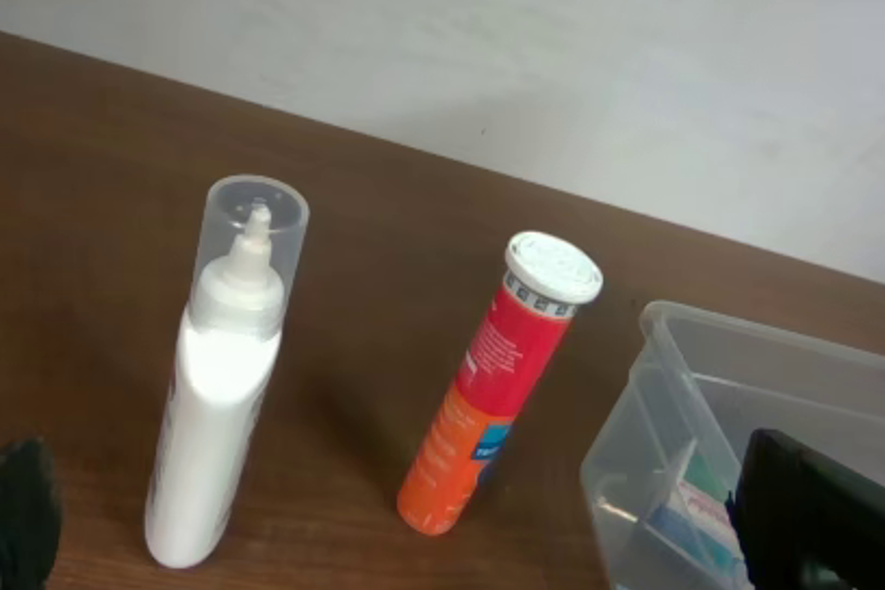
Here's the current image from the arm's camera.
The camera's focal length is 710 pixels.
### Find the left/right offset of the container near (732, 376) relative to the tips of the gripper. Roughly is fine.
154 mm right to line up with the container near (732, 376).

### fingertips—the white bottle near (259, 211) distance? Roughly is fine.
It measures 119 mm.

### Camera-to-container near (732, 376) range? Roughly is fine.
The container near (732, 376) sits about 327 mm away.

